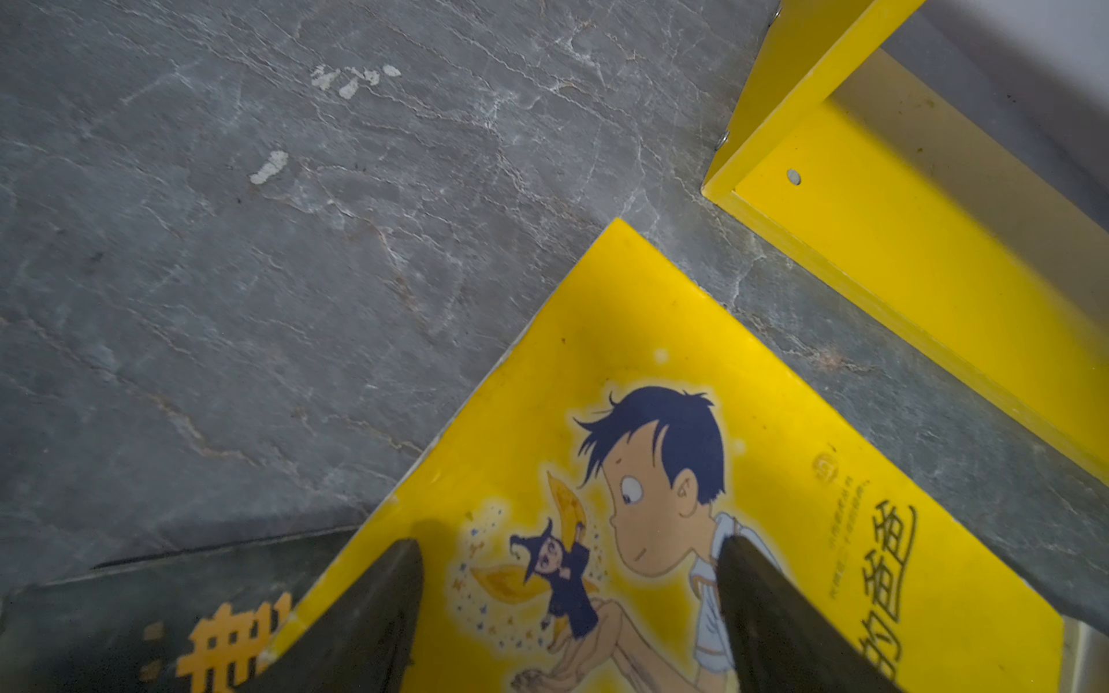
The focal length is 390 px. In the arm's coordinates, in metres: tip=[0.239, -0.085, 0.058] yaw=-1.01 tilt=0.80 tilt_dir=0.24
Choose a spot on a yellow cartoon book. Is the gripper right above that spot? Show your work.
Yellow cartoon book: at (641, 439)
Where the gripper would land: (542, 555)
Gap right in the picture ≈ 0.031 m
Gap up in the picture ≈ 0.029 m
Picture right, in the arm's axes = (cos(yaw), sin(yaw)) = (cos(-1.01), sin(-1.01)) = (0.532, -0.847)
Picture up, in the arm's axes = (-sin(yaw), cos(yaw)) = (0.847, 0.532)
Move = gap right * picture right + gap up * picture up = 0.031 * (0.532, -0.847) + 0.029 * (0.847, 0.532) = (0.041, -0.011) m
New position = tip + move = (0.239, -0.085) + (0.041, -0.011) = (0.280, -0.096) m
Distance to move = sqrt(0.041^2 + (-0.011)^2) = 0.042 m
Lined up (within 0.02 m)? 0.042 >= 0.02, so no
